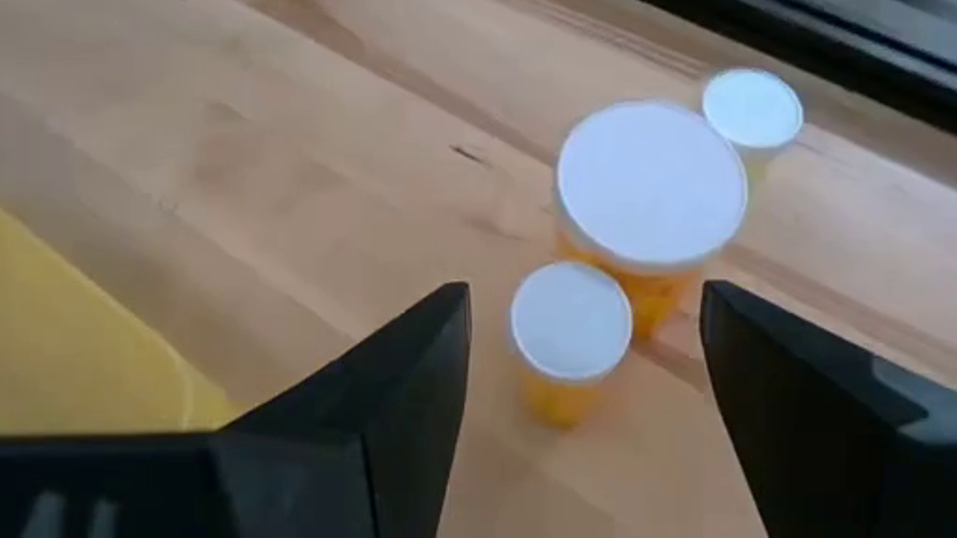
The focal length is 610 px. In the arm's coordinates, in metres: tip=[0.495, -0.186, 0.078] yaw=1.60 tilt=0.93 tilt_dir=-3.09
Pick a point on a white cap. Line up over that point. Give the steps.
White cap: pixel (572, 313)
Spot straight below the gripper: (592, 347)
Offset right in the image ≈ -0.004 m
Offset up in the image ≈ 0.007 m
Image right, in the arm's axes = (cos(yaw), sin(yaw)) = (cos(1.60), sin(1.60)) = (-0.029, 1.000)
Image up, in the arm's axes = (-sin(yaw), cos(yaw)) = (-1.000, -0.029)
Move = offset right · image right + offset up · image up = -0.004 · (-0.029, 1.000) + 0.007 · (-1.000, -0.029) = (-0.007, -0.004) m
Goal = tip + move = (0.495, -0.186) + (-0.007, -0.004) = (0.488, -0.190) m
Distance to move = √((-0.007)² + (-0.004)²) = 0.008 m
Lined up before moving (within 0.02 m)? 0.008 < 0.02, so yes
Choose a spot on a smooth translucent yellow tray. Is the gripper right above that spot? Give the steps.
Smooth translucent yellow tray: pixel (47, 362)
Spot straight below the gripper: (592, 347)
Offset right in the image ≈ -0.163 m
Offset up in the image ≈ 0.014 m (as if seen from straight overhead; perspective puts the point's pixel below the landing spot)
Image right, in the arm's axes = (cos(yaw), sin(yaw)) = (cos(1.60), sin(1.60)) = (-0.029, 1.000)
Image up, in the arm's axes = (-sin(yaw), cos(yaw)) = (-1.000, -0.029)
Move = offset right · image right + offset up · image up = -0.163 · (-0.029, 1.000) + 0.014 · (-1.000, -0.029) = (-0.009, -0.163) m
Goal = tip + move = (0.495, -0.186) + (-0.009, -0.163) = (0.486, -0.349) m
Distance to move = √((-0.009)² + (-0.163)²) = 0.163 m
Lined up (within 0.02 m)? 0.163 ≥ 0.02, so no
